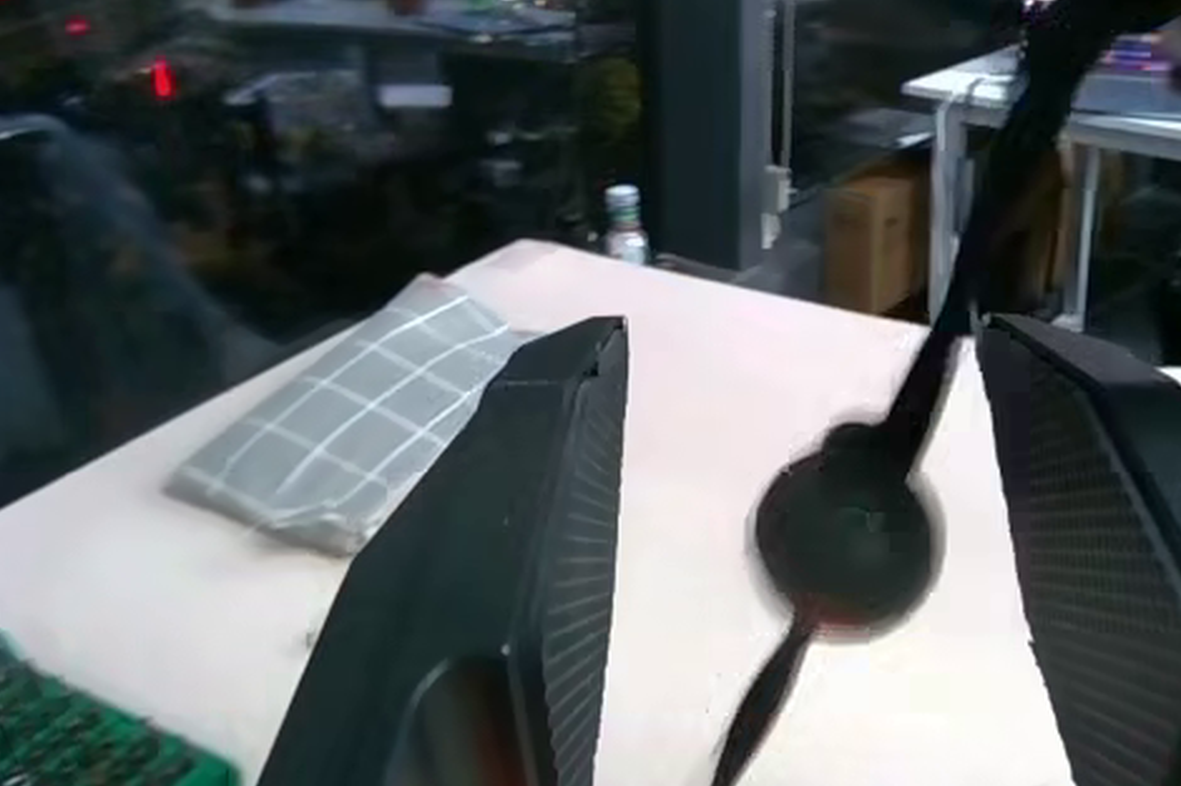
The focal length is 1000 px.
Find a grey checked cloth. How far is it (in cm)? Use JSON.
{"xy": [325, 458], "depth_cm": 52.2}
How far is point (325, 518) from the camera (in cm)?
49.5
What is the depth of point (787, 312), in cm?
76.5
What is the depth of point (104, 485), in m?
0.540
